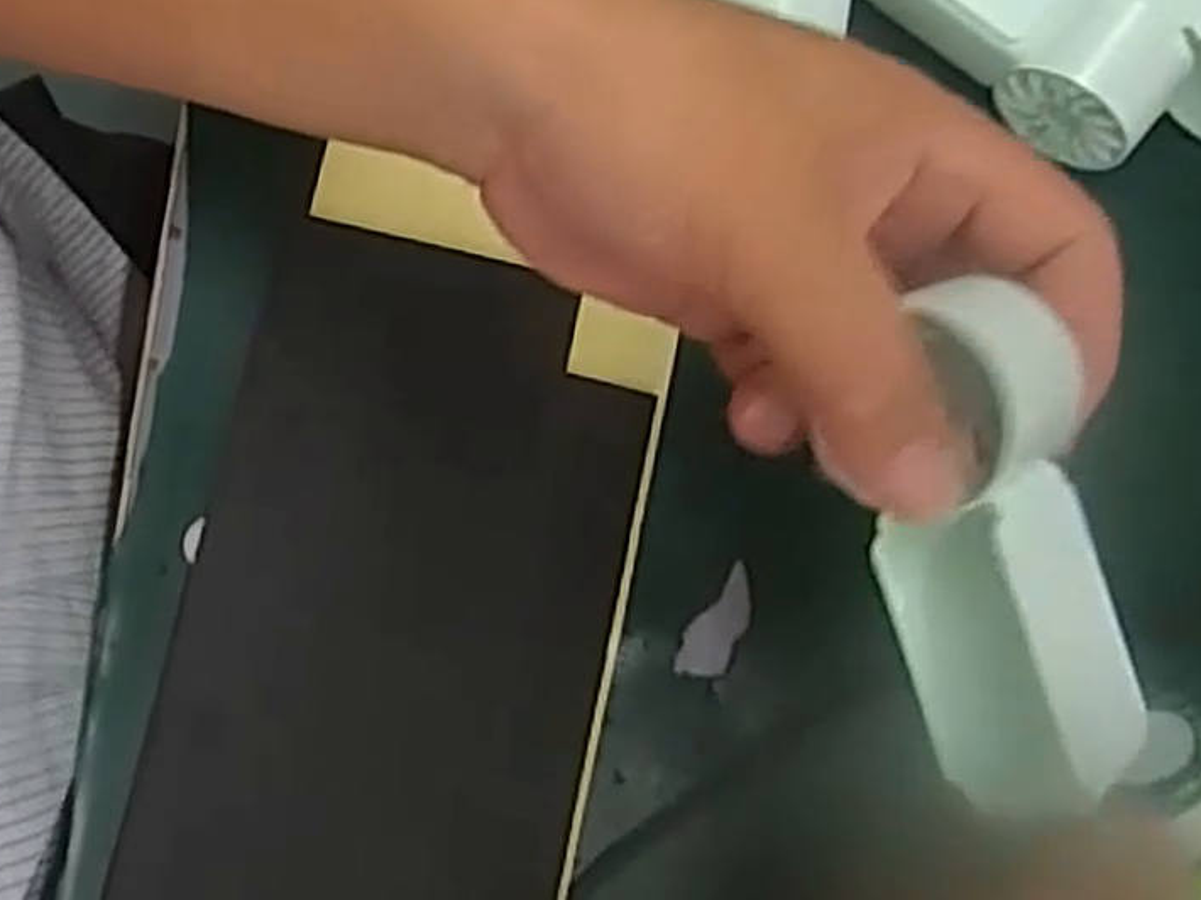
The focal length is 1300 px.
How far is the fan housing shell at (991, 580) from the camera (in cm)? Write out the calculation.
Endpoints: (946, 279), (1047, 815)
Real size ≈ 9.7 cm
Size in pixels = √((1047 − 946)² + (815 − 279)²) = 545 px
Distance = focal length × real size ÷ size in pixels = 1300 × 9.7 ÷ 545 = 23.1 cm
